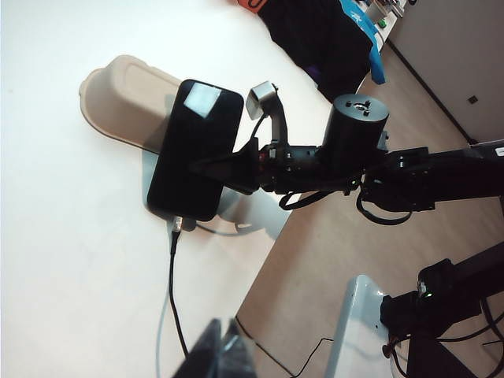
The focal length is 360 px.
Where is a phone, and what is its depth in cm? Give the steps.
Position in the image: (192, 147)
Opposite edges: (178, 215), (215, 86)
Size in the image = sqrt((215 - 178)^2 + (215 - 86)^2) = 134 px
Physical size: about 17.7 cm
Depth = focal length * physical size / size in the image = 360 * 17.7 / 134 = 47.6 cm
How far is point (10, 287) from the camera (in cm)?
29.7
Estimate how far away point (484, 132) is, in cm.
351.7
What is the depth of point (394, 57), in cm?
359.6
